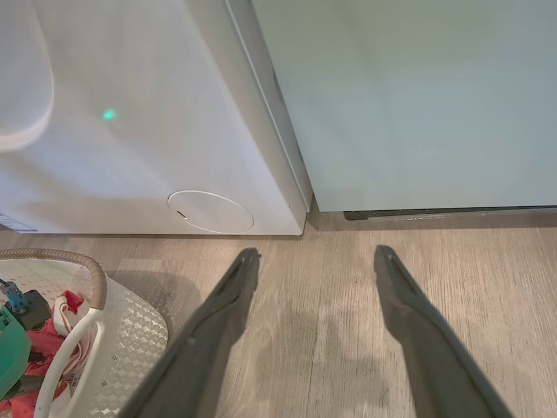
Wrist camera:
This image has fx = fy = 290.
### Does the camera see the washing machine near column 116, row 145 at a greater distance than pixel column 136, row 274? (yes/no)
No

